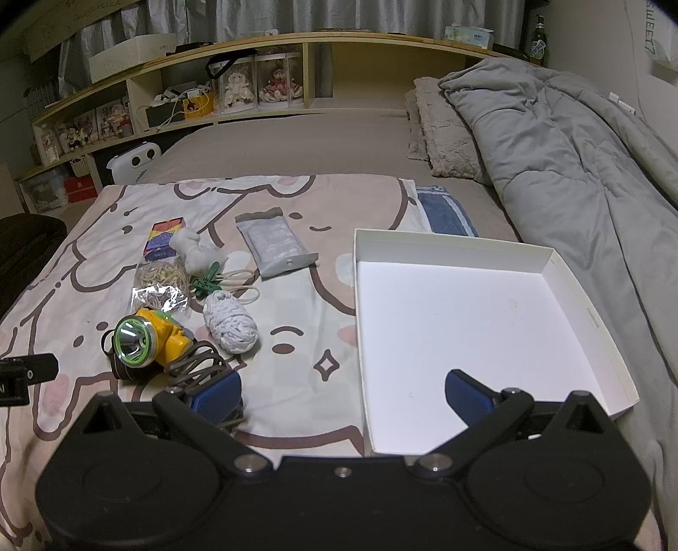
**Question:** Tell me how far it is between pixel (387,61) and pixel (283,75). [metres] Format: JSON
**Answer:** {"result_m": 0.429}

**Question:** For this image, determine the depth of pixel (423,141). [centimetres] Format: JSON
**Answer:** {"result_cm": 76.4}

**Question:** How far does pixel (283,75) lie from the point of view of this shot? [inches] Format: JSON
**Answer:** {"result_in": 36.0}

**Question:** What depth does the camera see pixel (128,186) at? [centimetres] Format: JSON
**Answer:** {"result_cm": 54.9}

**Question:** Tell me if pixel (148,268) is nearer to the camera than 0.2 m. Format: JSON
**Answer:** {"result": false}

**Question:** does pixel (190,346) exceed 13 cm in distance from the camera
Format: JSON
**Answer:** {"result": true}

